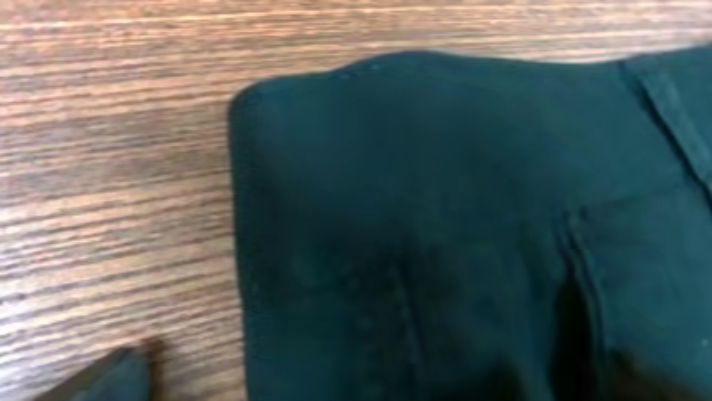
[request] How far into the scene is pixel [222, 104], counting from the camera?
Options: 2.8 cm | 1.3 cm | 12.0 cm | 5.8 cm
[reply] 12.0 cm
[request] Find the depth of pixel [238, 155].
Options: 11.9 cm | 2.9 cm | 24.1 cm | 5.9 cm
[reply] 11.9 cm
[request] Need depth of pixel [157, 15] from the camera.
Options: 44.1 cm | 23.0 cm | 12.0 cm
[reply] 12.0 cm
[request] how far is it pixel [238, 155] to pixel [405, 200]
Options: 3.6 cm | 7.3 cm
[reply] 3.6 cm
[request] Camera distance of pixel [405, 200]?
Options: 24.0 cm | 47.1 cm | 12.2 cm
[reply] 12.2 cm
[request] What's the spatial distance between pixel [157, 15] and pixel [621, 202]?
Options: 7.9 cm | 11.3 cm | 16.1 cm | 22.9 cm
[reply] 11.3 cm
